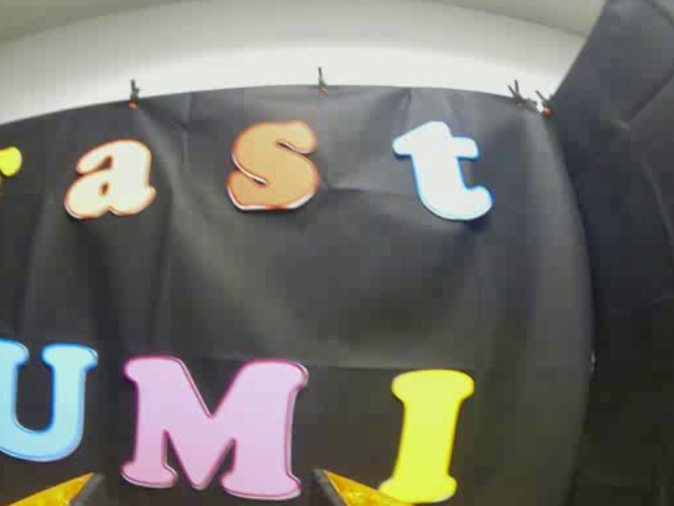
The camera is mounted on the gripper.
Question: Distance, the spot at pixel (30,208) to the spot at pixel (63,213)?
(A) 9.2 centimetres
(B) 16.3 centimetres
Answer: (B) 16.3 centimetres

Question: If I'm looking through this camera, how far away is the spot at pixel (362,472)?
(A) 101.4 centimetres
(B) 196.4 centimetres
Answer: (A) 101.4 centimetres

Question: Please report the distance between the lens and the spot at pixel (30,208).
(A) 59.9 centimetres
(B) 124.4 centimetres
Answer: (B) 124.4 centimetres

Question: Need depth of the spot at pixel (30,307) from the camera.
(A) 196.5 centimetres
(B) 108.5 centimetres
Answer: (B) 108.5 centimetres

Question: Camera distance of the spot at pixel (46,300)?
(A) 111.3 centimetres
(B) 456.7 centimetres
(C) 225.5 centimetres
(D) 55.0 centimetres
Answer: (A) 111.3 centimetres

